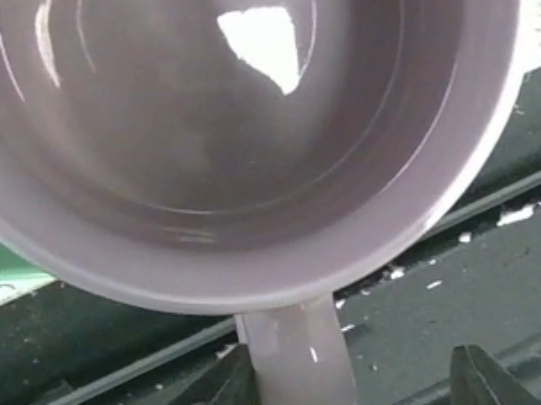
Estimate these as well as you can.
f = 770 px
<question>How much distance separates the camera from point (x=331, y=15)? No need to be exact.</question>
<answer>0.17 meters.</answer>
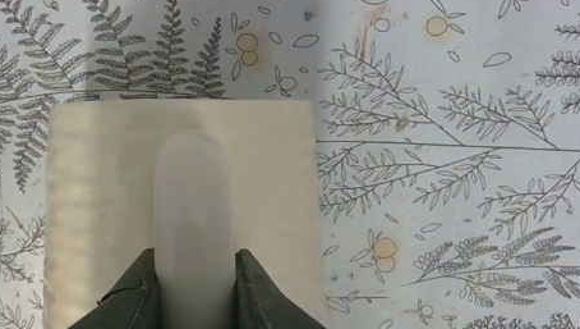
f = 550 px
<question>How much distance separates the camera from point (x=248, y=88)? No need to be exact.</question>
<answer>0.24 meters.</answer>
